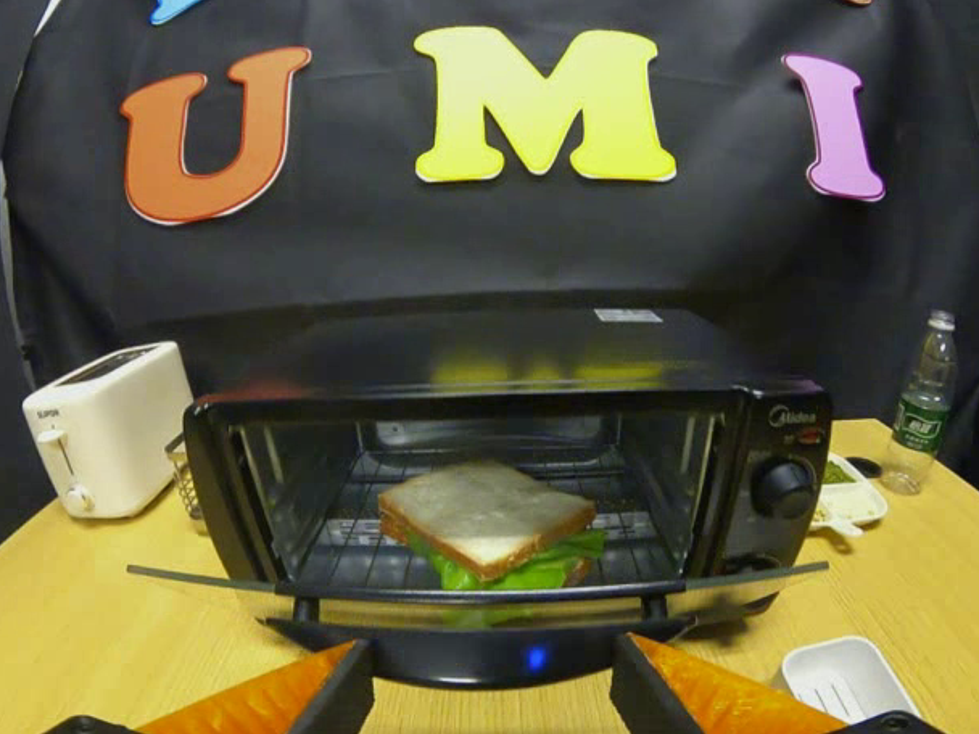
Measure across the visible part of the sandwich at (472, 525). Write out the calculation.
True size ≈ 14.1 cm
Edge pixels: (380, 525), (590, 525)
Size in the image = 590 − 380 = 210 px
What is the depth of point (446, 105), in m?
0.519
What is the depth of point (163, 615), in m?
0.313
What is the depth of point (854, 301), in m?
0.613
